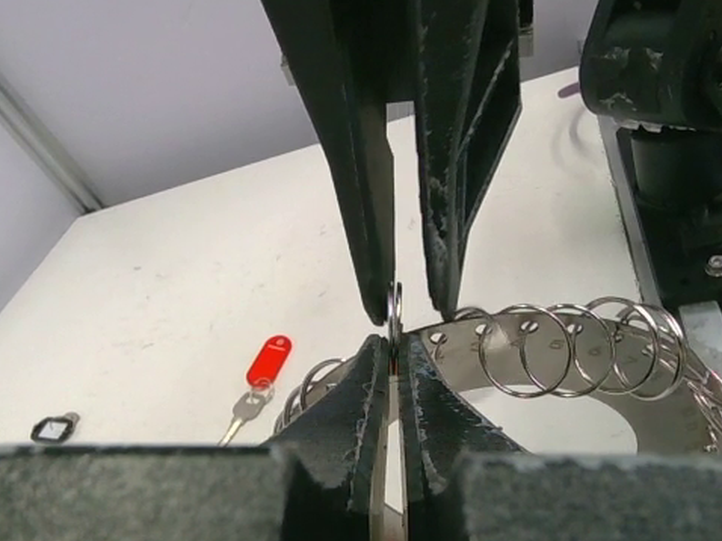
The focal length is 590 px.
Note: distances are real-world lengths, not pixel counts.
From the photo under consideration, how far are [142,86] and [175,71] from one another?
0.055 metres

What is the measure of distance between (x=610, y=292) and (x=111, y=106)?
0.692 m

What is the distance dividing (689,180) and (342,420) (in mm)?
352

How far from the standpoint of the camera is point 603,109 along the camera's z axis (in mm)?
349

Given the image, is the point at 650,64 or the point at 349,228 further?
the point at 650,64

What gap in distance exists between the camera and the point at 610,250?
39.7 centimetres

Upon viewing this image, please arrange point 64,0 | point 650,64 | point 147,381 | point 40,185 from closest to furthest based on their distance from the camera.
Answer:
point 650,64, point 147,381, point 64,0, point 40,185

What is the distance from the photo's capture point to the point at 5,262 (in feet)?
2.529

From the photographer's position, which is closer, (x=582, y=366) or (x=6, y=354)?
(x=582, y=366)

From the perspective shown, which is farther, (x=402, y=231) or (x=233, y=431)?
(x=402, y=231)

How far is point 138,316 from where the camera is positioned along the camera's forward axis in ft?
1.938

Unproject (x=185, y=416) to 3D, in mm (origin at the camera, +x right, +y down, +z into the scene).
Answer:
(-132, 110, 455)

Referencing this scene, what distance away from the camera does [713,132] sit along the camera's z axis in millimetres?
332

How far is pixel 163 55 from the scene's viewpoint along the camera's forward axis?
736mm

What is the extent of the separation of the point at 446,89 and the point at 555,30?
594 millimetres

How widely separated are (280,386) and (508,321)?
1.031 feet

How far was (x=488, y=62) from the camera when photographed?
0.507ft

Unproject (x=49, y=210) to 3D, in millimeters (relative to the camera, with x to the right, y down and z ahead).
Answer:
(-434, -83, 850)

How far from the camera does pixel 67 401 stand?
1.754 ft

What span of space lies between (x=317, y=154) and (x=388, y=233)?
55.3 cm

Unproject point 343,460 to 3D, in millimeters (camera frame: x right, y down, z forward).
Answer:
(-2, 24, 74)

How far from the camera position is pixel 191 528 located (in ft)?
0.106

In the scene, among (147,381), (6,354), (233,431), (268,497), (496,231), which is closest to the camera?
(268,497)
